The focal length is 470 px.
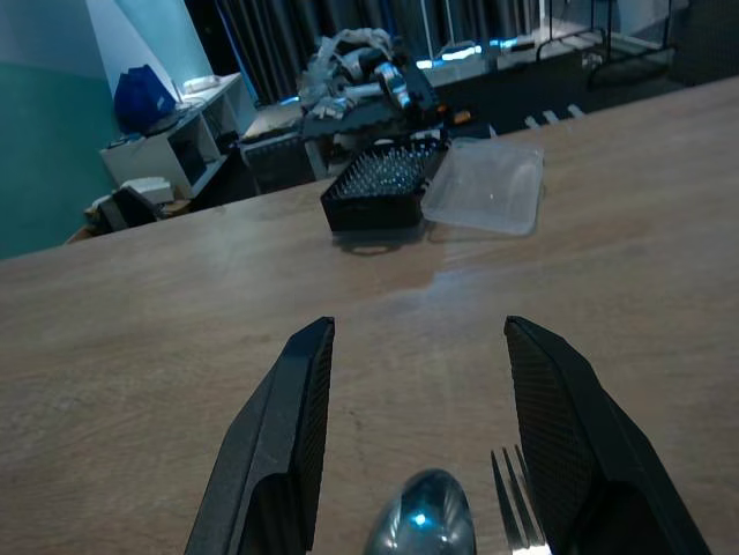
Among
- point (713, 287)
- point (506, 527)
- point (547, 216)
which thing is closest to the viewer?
point (506, 527)

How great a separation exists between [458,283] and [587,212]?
11.2 cm

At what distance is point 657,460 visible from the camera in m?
0.068

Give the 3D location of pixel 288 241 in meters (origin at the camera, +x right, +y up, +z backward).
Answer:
(-0.073, 0.029, -0.435)

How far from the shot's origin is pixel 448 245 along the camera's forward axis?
35.4 centimetres

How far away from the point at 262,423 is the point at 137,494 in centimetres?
21.6

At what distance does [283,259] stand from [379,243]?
8.6cm

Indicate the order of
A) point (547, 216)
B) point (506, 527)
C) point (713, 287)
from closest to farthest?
1. point (506, 527)
2. point (713, 287)
3. point (547, 216)

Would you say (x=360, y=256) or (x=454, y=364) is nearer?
(x=454, y=364)

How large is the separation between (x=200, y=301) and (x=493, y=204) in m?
0.248

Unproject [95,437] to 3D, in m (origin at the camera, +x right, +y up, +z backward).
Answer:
(-0.164, -0.099, -0.288)

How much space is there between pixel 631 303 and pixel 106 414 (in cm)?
31.8

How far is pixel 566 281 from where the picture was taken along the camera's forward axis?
0.284 meters

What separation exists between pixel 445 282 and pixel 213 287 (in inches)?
7.93

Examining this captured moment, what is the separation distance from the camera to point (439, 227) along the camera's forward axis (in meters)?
0.379

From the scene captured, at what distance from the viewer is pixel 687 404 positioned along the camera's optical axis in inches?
7.79

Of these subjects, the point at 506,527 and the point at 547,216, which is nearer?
the point at 506,527

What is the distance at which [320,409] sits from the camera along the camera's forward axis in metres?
0.085

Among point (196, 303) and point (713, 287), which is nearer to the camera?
point (713, 287)

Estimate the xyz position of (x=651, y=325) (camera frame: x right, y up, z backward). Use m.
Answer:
(0.142, -0.026, -0.237)

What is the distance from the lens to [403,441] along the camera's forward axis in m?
0.221

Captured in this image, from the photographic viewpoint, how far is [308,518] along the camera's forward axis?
0.245ft

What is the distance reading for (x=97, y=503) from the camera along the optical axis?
0.245 metres
